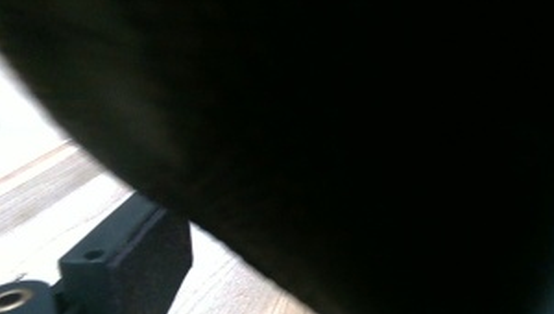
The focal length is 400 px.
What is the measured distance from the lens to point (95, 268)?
0.223 feet

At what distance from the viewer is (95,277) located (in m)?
0.068

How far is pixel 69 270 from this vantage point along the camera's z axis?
68 millimetres

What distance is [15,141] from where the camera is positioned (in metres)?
0.252
